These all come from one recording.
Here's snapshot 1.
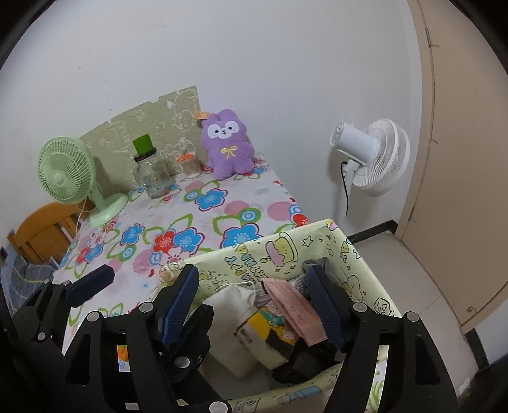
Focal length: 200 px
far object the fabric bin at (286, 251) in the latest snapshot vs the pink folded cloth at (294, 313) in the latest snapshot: fabric bin
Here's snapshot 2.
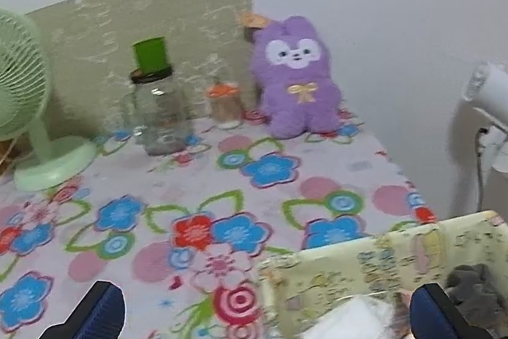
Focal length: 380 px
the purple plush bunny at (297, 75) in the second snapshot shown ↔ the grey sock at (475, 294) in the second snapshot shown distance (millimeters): 453
